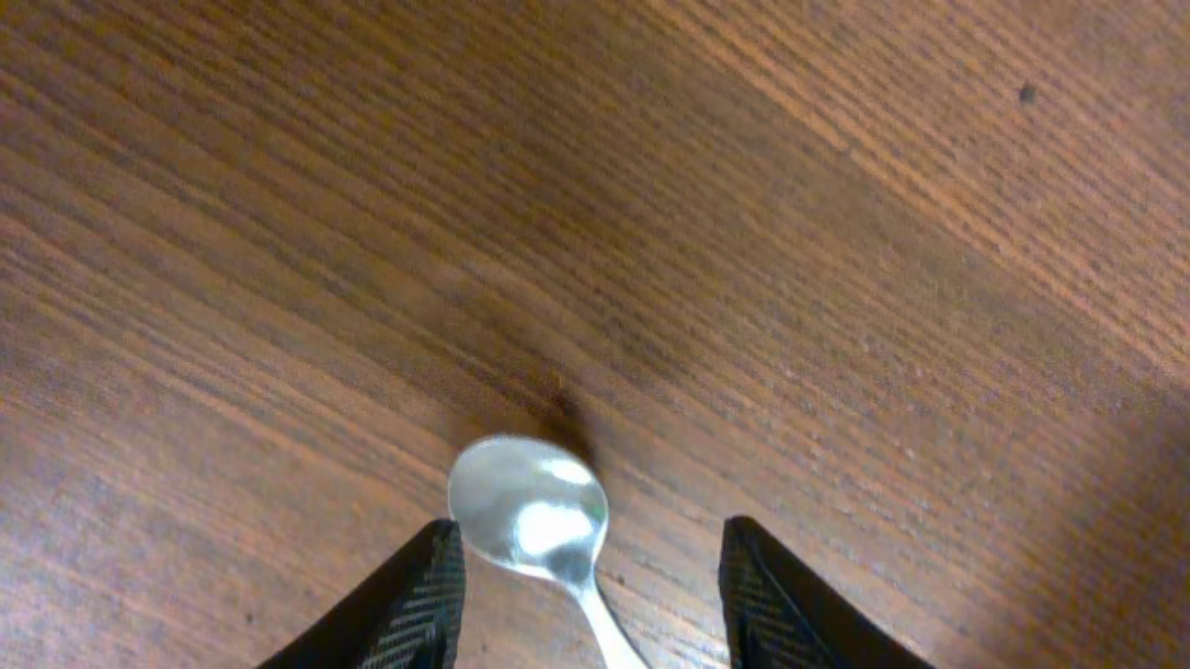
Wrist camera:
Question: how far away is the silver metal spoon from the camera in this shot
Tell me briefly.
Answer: Around 0.116 m.

